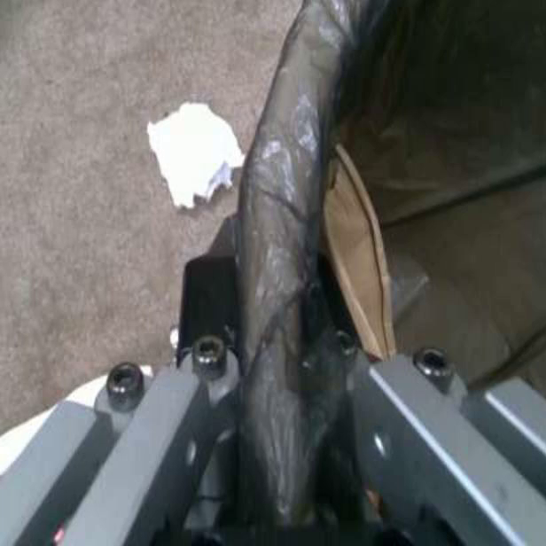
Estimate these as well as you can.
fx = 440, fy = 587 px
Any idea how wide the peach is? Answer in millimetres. Not visible.
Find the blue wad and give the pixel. Not found.
